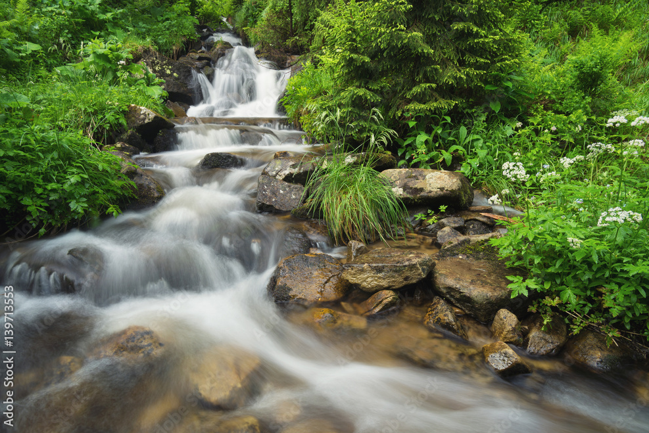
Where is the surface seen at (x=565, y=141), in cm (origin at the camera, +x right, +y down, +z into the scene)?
(433, -135, 591)

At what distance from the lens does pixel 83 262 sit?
3.61 metres

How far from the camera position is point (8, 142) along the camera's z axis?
3453 millimetres

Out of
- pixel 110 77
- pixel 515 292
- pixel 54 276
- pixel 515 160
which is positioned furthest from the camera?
pixel 110 77

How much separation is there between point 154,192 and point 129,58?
470 centimetres

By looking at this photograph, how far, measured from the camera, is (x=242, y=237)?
4.50m

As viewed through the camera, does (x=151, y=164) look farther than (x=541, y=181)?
Yes

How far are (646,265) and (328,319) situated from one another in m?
2.55

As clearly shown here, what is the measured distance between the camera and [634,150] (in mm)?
3180

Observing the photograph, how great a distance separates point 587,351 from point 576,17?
415 inches

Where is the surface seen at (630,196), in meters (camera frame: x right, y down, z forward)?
(2.74, -0.18, 2.95)

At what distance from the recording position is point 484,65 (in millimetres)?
5269

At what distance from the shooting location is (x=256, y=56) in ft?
42.9

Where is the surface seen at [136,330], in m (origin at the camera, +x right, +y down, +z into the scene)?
(-1.69, 1.03, 2.93)

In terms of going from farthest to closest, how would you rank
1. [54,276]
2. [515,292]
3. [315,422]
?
[54,276] → [515,292] → [315,422]

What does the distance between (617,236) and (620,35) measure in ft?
26.6

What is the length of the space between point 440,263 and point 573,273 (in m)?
1.17

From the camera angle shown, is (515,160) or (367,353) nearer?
(367,353)

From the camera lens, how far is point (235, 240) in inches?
175

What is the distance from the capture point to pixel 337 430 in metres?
2.21

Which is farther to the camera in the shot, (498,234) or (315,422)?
(498,234)

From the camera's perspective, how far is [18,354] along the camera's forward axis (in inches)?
102

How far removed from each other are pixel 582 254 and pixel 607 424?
3.88ft
